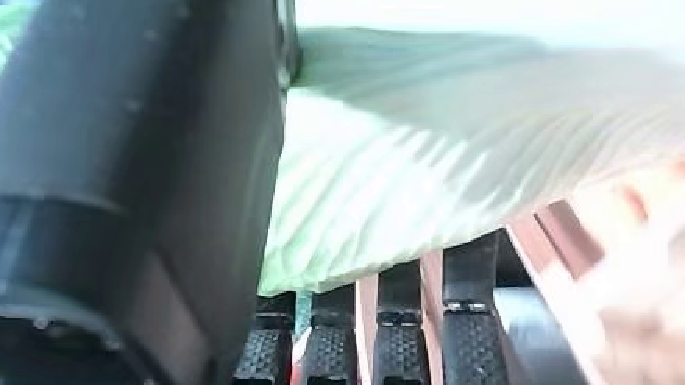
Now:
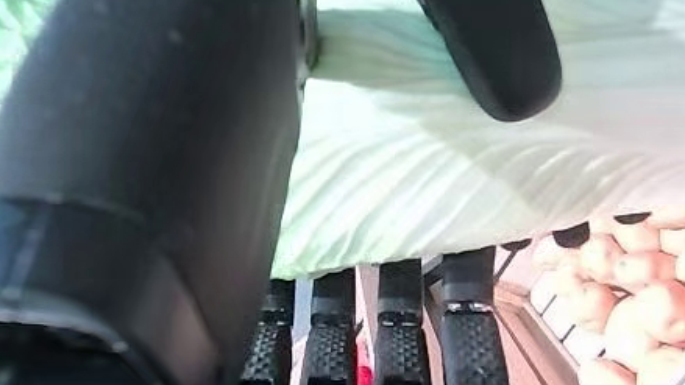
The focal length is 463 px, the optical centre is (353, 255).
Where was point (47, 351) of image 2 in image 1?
on the gripper
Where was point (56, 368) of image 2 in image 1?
on the gripper
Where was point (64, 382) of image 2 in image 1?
on the gripper
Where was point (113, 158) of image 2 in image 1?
on the gripper
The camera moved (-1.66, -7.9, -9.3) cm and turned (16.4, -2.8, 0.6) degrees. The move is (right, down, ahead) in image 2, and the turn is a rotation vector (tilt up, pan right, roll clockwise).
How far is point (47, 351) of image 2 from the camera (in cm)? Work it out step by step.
Match in image 1: it moves with the camera, so can't triangulate
Estimated depth ≈ 5.0 cm
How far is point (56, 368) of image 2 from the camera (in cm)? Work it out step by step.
Match in image 1: it moves with the camera, so can't triangulate
Estimated depth ≈ 4.9 cm
